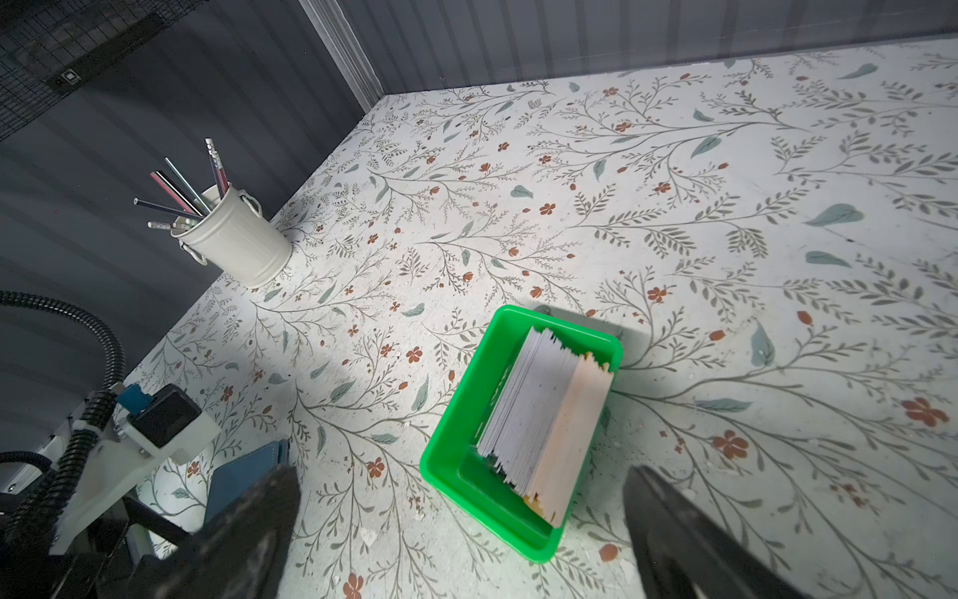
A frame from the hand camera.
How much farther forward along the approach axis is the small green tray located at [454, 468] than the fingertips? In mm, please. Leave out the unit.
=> 94
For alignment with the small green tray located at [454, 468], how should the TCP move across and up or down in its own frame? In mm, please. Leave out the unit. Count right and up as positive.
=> (-4, -118)
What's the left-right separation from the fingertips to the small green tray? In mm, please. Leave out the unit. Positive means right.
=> -4
